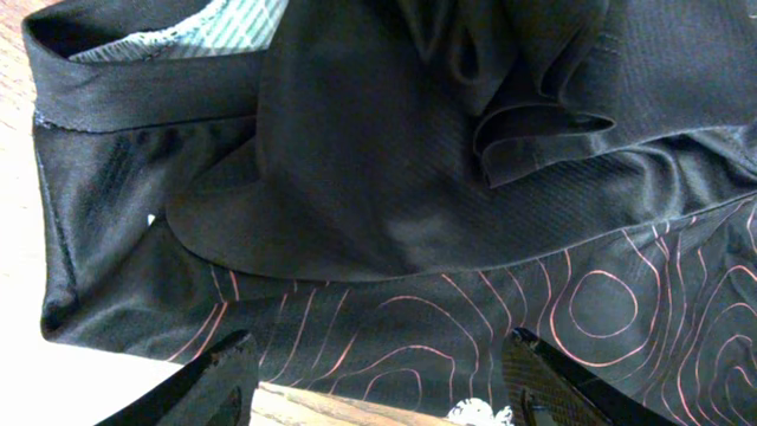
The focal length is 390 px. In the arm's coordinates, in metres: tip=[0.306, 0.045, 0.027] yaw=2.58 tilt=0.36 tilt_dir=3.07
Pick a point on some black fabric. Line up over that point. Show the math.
Black fabric: pixel (429, 179)
Going straight down, the gripper lands at: (344, 284)
Error right in the picture ≈ 0.024 m
Error up in the picture ≈ 0.037 m
Picture right, in the arm's axes = (cos(yaw), sin(yaw)) = (cos(2.58), sin(2.58)) = (-0.846, 0.533)
Picture up, in the arm's axes = (-sin(yaw), cos(yaw)) = (-0.533, -0.846)
Move = error right * picture right + error up * picture up = 0.024 * (-0.846, 0.533) + 0.037 * (-0.533, -0.846) = (-0.040, -0.019) m
New position = tip + move = (0.306, 0.045) + (-0.040, -0.019) = (0.266, 0.026) m
Distance to move = sqrt((-0.040)^2 + (-0.019)^2) = 0.044 m
Lined up already (within 0.02 m)? 0.044 >= 0.02, so no
